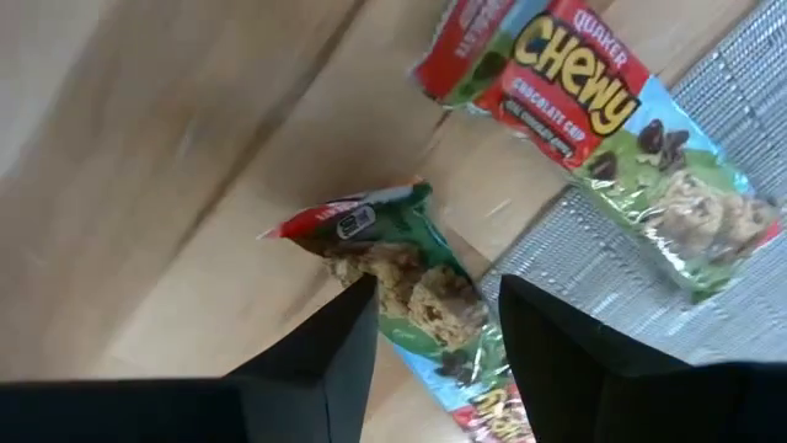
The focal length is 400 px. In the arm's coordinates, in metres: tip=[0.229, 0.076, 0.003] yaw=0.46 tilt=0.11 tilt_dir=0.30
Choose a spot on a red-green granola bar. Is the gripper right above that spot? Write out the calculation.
Red-green granola bar: at (412, 289)
Where the gripper would land: (436, 281)
Gap right in the picture: about -0.008 m
Gap up in the picture: about -0.002 m
Picture right, in the arm's axes = (cos(yaw), sin(yaw)) = (cos(0.46), sin(0.46)) = (0.896, 0.444)
Picture up, in the arm's axes = (-sin(yaw), cos(yaw)) = (-0.444, 0.896)
Move = gap right * picture right + gap up * picture up = -0.008 * (0.896, 0.444) + (-0.002) * (-0.444, 0.896) = (-0.006, -0.005) m
New position = tip + move = (0.229, 0.076) + (-0.006, -0.005) = (0.223, 0.071) m
Distance to move = sqrt((-0.006)^2 + (-0.005)^2) = 0.008 m
Lined up (within 0.02 m)? 0.008 < 0.02, so yes
